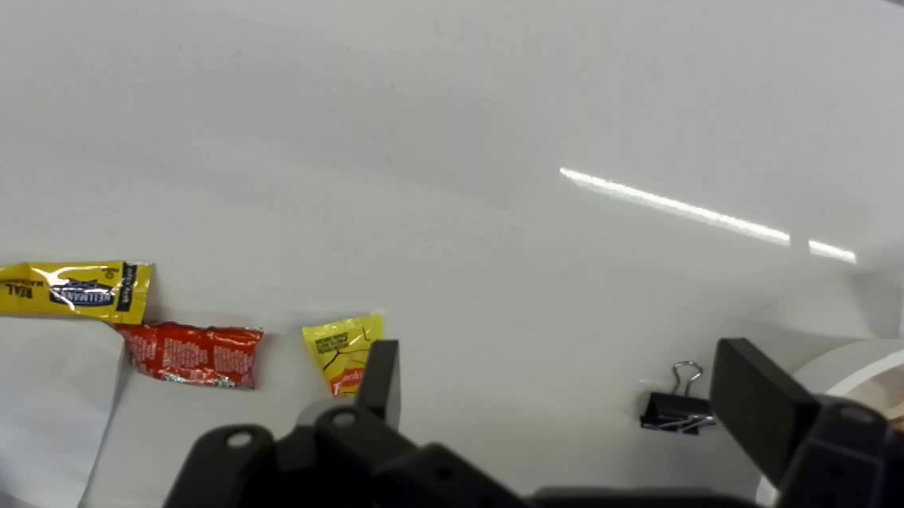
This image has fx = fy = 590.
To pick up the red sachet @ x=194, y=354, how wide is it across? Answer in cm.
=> 3cm
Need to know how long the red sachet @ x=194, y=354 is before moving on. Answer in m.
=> 0.06m
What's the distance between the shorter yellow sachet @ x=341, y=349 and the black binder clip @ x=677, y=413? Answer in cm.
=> 18cm
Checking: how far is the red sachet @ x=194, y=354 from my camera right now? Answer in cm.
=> 28cm
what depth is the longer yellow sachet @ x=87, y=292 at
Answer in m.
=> 0.26m
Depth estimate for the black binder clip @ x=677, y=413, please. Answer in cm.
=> 31cm
